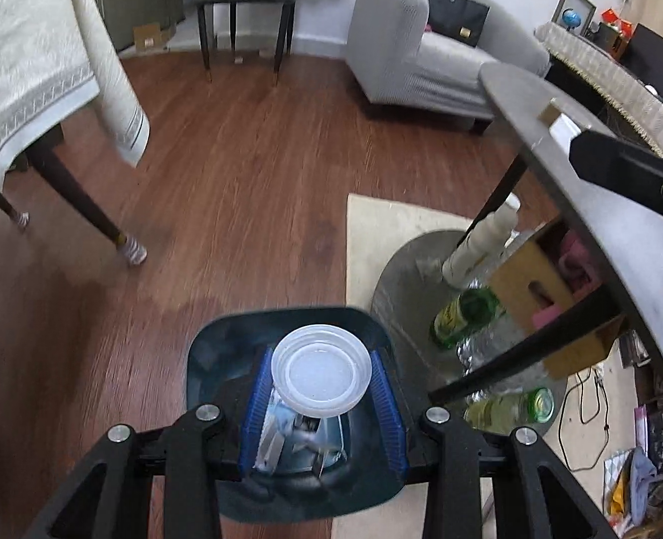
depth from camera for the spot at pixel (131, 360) About 50.7 centimetres.
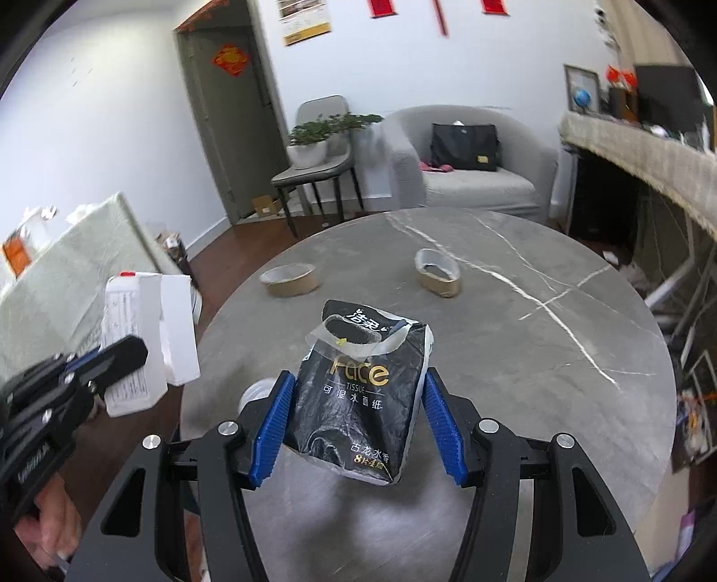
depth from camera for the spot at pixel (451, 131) About 105.0 centimetres.
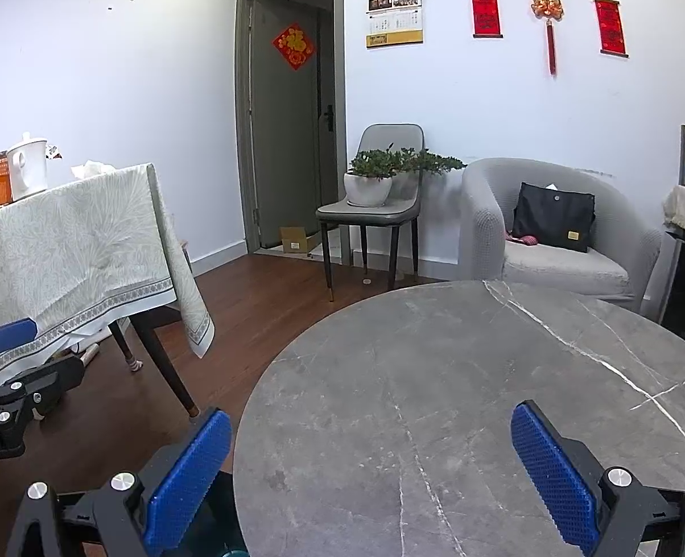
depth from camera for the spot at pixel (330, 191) About 291.9 centimetres.
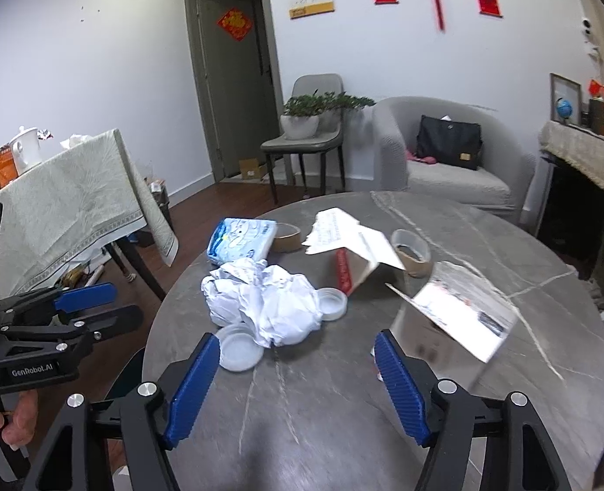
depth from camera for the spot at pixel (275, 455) About 12.0 centimetres.
